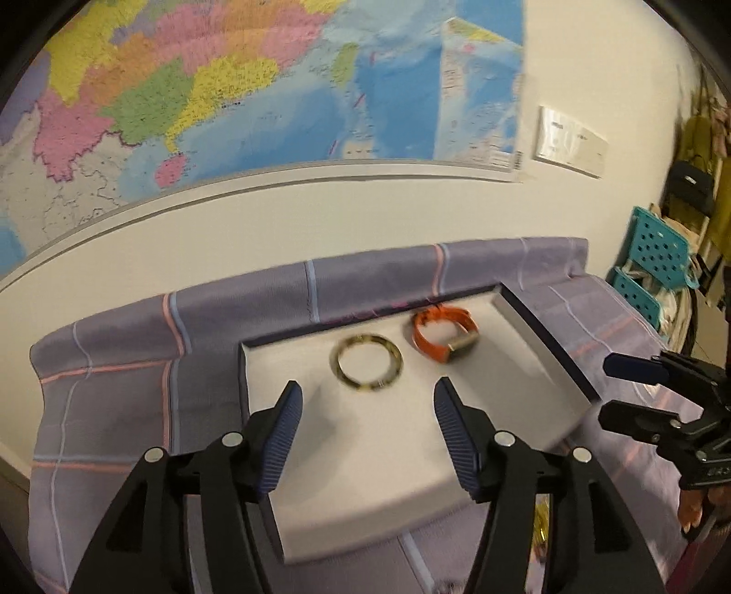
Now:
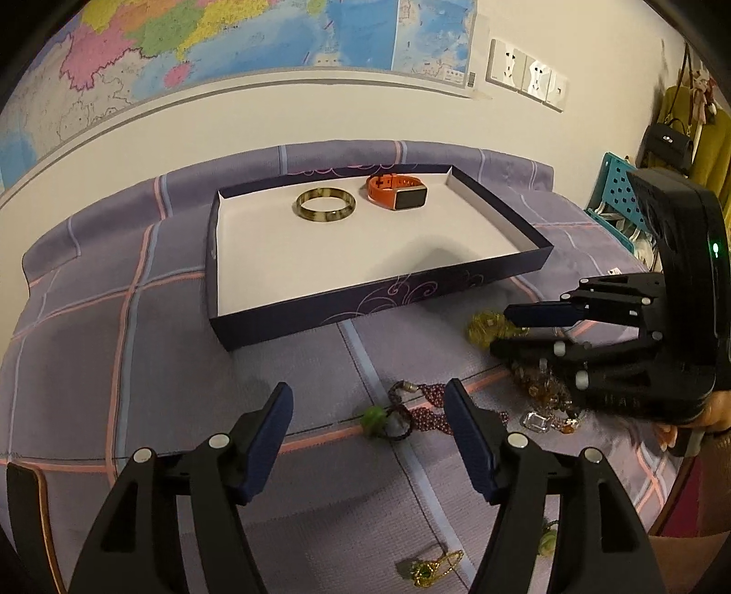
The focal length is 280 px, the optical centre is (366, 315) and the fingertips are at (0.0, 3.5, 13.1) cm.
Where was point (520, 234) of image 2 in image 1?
[573, 383]
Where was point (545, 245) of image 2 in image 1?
[596, 398]
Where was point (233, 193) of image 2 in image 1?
[259, 343]
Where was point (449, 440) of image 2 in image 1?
out of view
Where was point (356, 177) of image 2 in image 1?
[398, 313]
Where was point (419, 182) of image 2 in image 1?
[468, 318]
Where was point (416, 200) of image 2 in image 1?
[468, 349]
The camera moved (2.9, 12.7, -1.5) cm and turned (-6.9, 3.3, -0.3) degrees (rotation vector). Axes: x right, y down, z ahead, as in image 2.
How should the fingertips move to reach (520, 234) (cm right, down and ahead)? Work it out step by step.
In image 1: (573, 383)
Lens distortion: too large to triangulate
Depth ≈ 26.4 cm
Right of the camera ≈ 16.8 cm
Down from the camera ≈ -8.9 cm
Offset = (right, down, depth) - fingertips = (16.8, -8.9, 26.4) - (0.0, 3.5, 13.1) = (16.8, -12.4, 13.3) cm
Between the fingers? no
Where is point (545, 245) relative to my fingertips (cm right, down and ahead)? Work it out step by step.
In image 1: (596, 398)
Lens distortion: too large to triangulate
Depth ≈ 23.7 cm
Right of the camera ≈ 18.2 cm
Down from the camera ≈ -7.1 cm
Offset = (right, down, depth) - fingertips = (18.2, -7.1, 23.7) - (0.0, 3.5, 13.1) = (18.2, -10.6, 10.6) cm
Between the fingers? no
